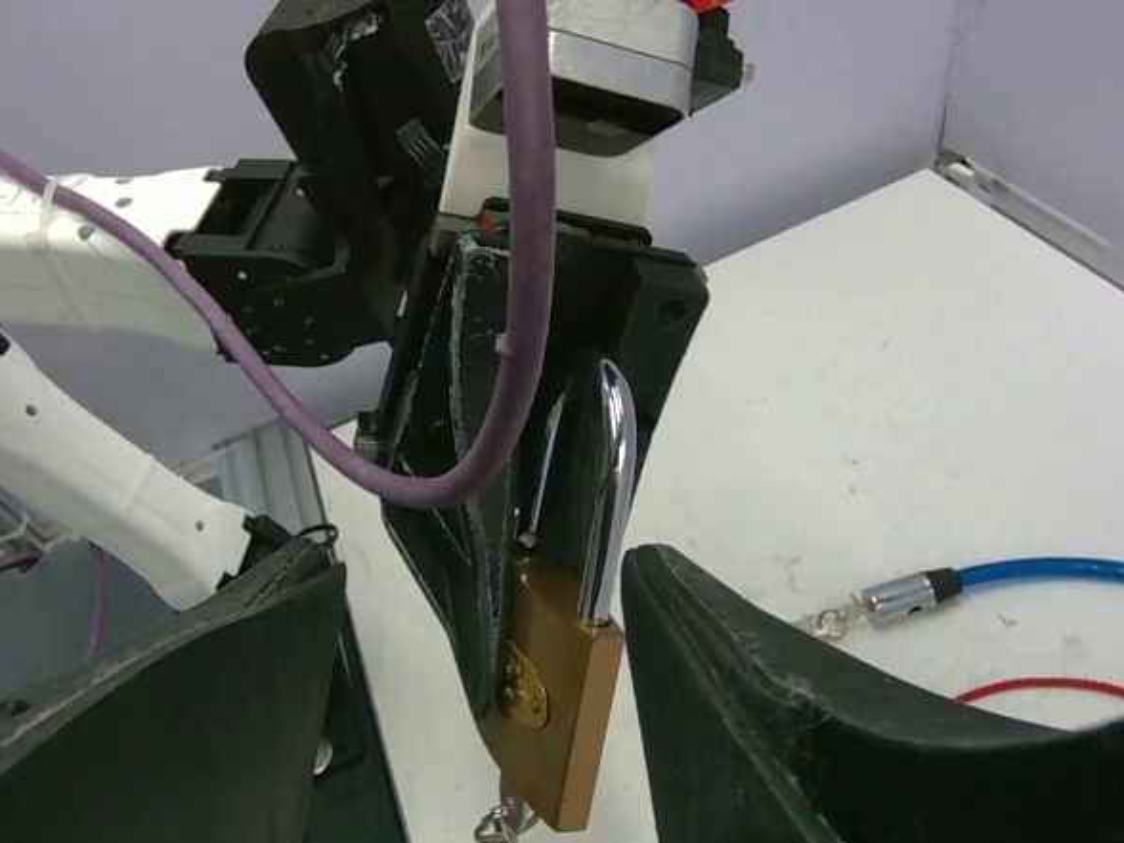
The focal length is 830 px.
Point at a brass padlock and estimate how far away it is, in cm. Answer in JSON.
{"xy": [543, 731], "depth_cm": 20.0}
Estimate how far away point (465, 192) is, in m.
0.219
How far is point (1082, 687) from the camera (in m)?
0.504
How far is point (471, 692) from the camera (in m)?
0.223
